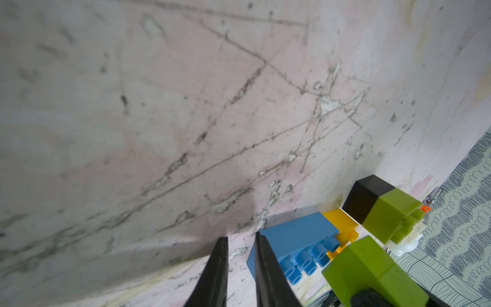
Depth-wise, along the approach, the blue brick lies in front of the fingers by 0.4 in.
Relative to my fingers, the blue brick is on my right.
